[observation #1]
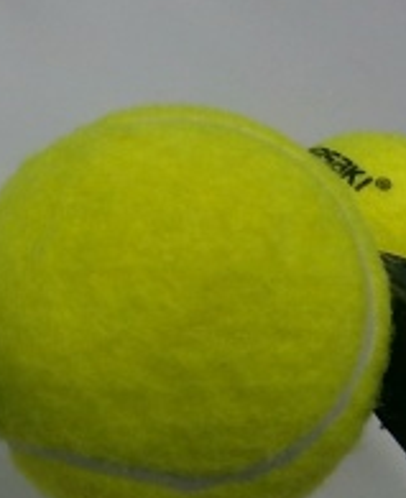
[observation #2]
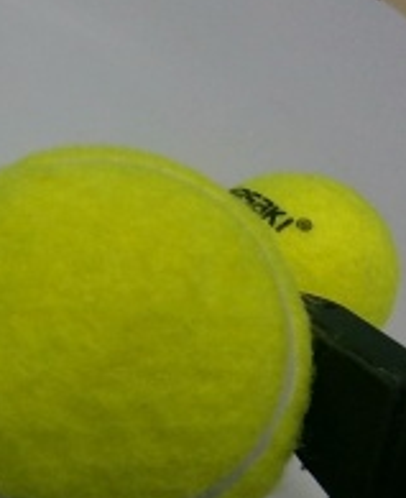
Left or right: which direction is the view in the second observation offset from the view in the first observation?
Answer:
right
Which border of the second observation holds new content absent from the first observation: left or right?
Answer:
right
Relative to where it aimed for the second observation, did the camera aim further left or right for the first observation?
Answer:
left
